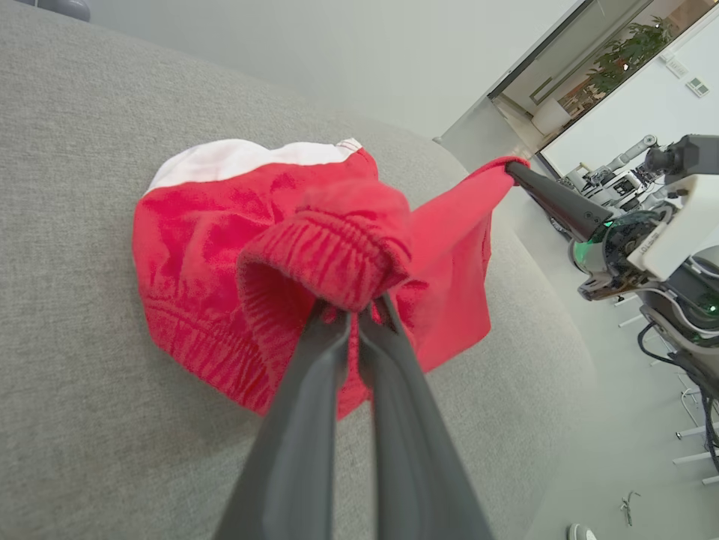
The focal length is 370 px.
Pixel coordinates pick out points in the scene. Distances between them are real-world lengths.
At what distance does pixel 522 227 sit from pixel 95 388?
7.869 ft

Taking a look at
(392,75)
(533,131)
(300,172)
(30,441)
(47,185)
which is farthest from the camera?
(533,131)

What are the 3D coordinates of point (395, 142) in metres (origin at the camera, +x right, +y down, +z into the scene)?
(0.050, -0.176, 0.504)

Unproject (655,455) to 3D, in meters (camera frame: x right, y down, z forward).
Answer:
(1.145, 0.718, 1.433)

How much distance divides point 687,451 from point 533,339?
191.1 cm

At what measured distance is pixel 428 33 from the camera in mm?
769

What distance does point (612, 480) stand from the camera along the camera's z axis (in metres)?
1.118

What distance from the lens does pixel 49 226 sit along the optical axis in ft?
0.507

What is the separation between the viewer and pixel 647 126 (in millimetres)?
2949

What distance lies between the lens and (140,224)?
0.551 ft

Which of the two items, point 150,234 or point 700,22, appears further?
point 700,22

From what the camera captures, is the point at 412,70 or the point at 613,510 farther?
the point at 613,510

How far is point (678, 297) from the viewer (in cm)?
24.7

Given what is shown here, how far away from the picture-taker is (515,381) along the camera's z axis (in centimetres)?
36.0

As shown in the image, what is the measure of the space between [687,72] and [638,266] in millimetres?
3747

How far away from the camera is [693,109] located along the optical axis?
273.4 centimetres

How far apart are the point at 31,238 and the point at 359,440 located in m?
0.187

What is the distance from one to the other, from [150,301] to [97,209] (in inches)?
2.45

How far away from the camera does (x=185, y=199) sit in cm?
18.6

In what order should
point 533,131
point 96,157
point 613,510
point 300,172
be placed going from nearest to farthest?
point 96,157 < point 300,172 < point 613,510 < point 533,131

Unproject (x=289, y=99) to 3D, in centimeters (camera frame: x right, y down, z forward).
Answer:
(-7.6, -18.6, 38.9)

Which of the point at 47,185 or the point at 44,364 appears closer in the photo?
the point at 44,364

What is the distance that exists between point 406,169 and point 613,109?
3623mm
